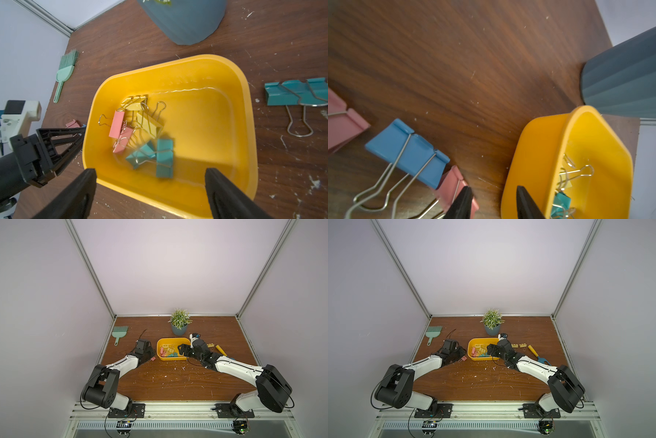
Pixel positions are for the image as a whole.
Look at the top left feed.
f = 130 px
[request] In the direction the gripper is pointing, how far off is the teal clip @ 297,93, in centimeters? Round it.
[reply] Around 7 cm.
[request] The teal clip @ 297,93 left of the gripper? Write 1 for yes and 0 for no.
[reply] 0
